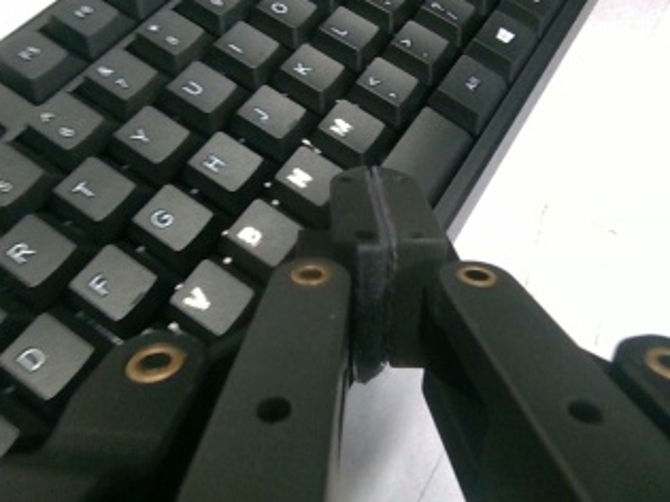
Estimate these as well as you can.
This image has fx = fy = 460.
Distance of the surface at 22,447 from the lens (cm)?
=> about 8.7 cm
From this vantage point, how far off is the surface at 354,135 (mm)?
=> about 119 mm
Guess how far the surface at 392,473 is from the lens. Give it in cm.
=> about 10.7 cm
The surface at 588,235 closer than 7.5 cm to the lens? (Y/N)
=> N
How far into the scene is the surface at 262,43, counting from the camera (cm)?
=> about 12.7 cm
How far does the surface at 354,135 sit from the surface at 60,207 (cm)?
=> about 7.2 cm
